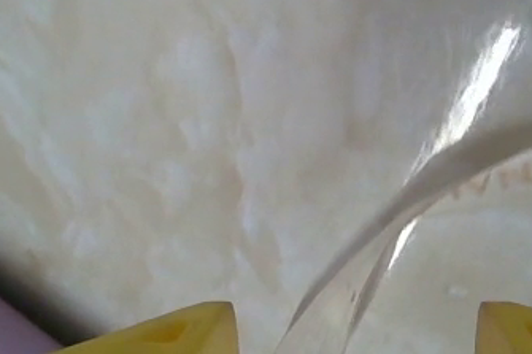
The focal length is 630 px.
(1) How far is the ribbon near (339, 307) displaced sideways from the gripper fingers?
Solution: 0.2 inches to the left
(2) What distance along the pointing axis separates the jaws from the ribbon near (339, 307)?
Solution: ~3.6 inches
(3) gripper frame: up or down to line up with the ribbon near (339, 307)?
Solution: down
